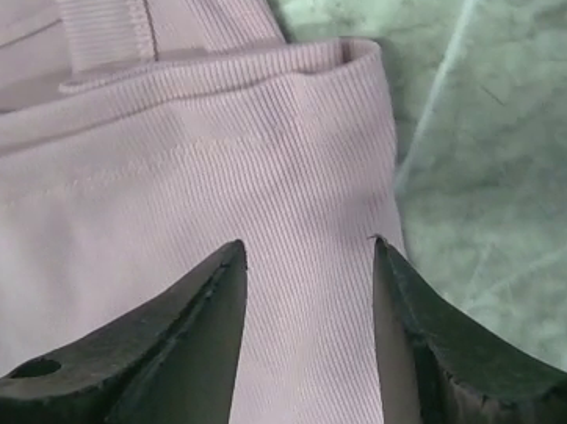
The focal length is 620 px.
> Which lies at a shorter distance from the camera: the point at (401, 344) or the point at (342, 290)?
The point at (401, 344)
> How far away does the ribbed pink cloth at (129, 218) sit from the point where this was shot?
0.201 meters
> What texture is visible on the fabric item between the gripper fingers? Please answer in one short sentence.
The fabric has a texture of fine, parallel ribs.
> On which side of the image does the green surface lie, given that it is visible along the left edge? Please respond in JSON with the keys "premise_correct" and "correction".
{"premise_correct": false, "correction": "The green surface is visible on the right side of the image, not along the left edge."}
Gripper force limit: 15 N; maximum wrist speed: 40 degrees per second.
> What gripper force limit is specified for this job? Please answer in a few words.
15 N.
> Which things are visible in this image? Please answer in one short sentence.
The image shows a pale pink fabric item, a green surface and two dark gripper fingers.
